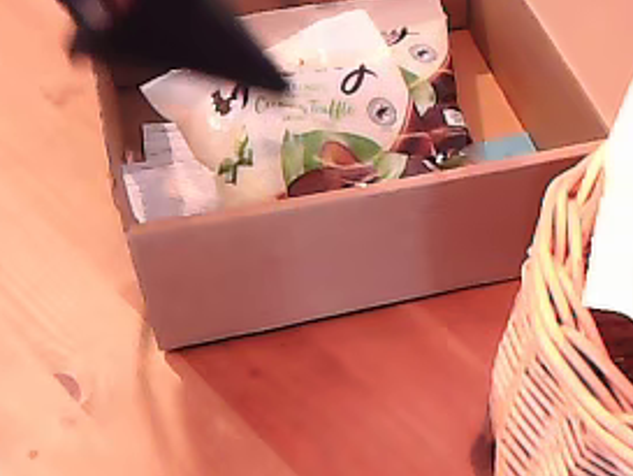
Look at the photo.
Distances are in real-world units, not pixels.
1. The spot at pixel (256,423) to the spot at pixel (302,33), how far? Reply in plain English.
Looks like 0.191m.
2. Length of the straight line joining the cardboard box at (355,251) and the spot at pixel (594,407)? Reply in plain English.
That's roughly 0.183m.
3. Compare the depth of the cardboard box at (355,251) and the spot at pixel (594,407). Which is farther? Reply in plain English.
The more distant is the cardboard box at (355,251).
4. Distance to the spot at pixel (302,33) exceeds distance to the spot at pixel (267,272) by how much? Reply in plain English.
That's about 0.084m.
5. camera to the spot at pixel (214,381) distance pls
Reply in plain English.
That's 0.437m.
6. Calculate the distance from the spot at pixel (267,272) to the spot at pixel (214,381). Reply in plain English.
0.052m
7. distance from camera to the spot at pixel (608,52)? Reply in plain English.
Roughly 0.472m.
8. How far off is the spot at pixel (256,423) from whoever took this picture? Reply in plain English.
It's about 0.419m away.
